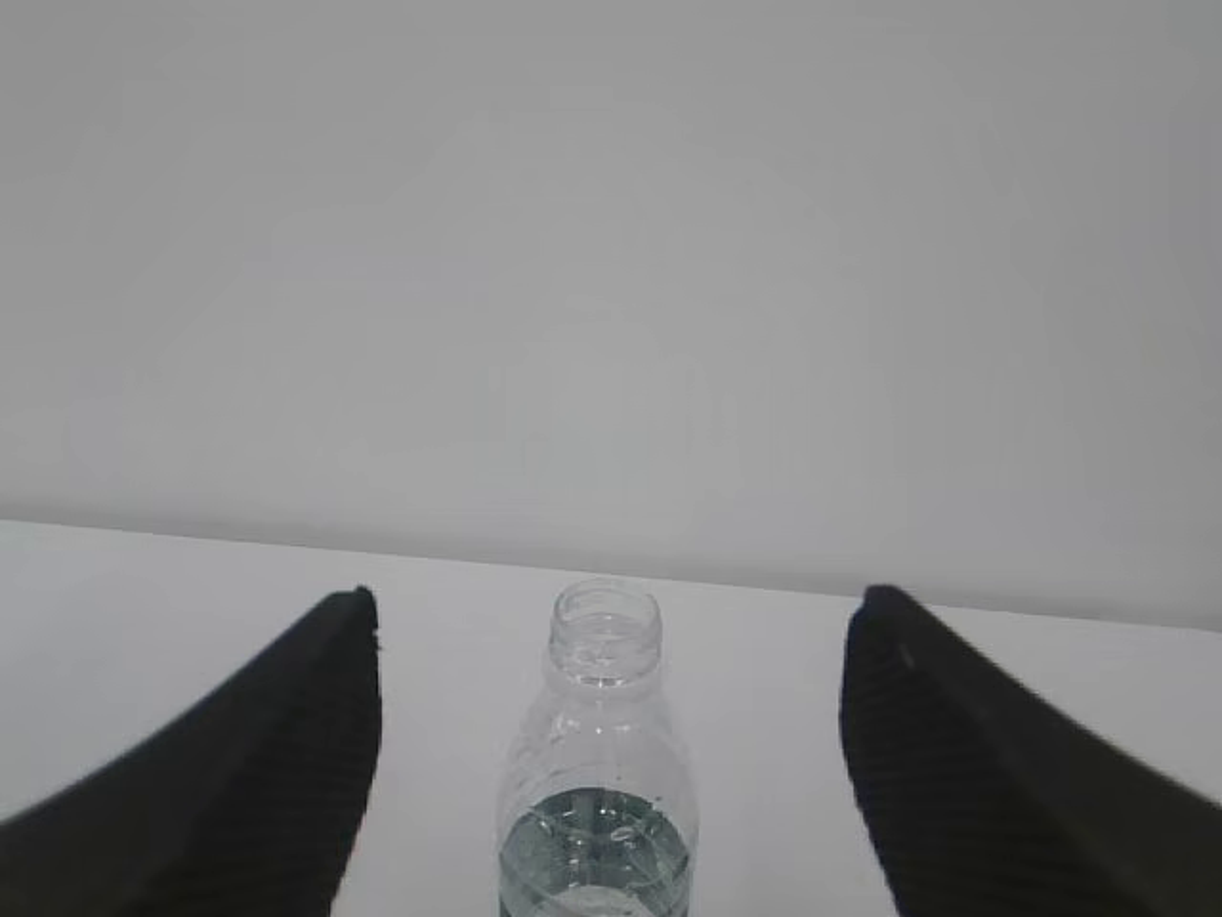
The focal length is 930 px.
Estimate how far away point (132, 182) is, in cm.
49.6
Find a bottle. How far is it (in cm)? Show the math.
Location: (598, 765)
Opposite edges: (512, 747), (684, 747)
Apparent size = 684 - 512 = 172 px
Actual size ≈ 4.8 cm
Depth = focal length · actual size / apparent size = 930 · 4.8 / 172 = 26.0 cm
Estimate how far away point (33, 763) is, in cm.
41.0
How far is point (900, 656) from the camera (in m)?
0.099
